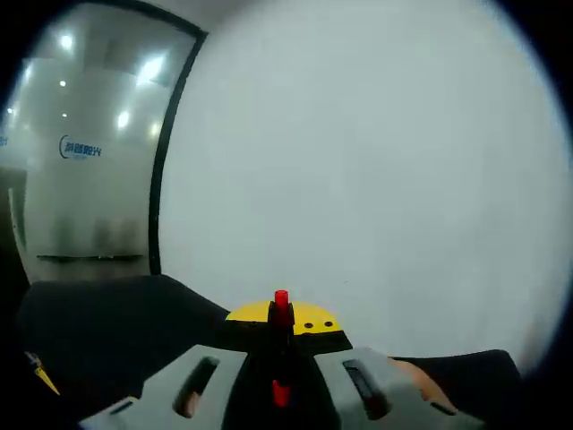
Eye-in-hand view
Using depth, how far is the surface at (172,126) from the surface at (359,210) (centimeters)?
Estimated: 93.2 centimeters.
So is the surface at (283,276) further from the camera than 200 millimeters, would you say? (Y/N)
Y
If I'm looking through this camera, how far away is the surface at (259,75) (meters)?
I'd say 0.460 meters.
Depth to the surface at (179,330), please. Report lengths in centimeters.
Its depth is about 32.2 centimeters.
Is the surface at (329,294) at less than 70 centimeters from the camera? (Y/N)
Y
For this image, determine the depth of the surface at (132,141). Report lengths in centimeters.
Maybe 62.1 centimeters.
